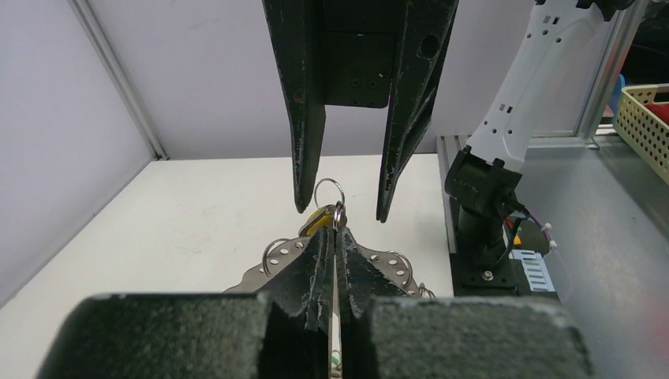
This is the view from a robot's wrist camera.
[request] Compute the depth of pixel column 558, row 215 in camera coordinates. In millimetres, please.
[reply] Approximately 549 millimetres.
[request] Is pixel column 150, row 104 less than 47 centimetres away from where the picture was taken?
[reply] No.
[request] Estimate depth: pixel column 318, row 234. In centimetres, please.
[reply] Approximately 13.0 centimetres.
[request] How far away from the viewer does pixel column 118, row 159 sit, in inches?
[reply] Approximately 31.1 inches.
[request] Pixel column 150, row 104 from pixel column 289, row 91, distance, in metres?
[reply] Approximately 0.808 metres.
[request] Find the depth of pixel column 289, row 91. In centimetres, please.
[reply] Approximately 16.2 centimetres.
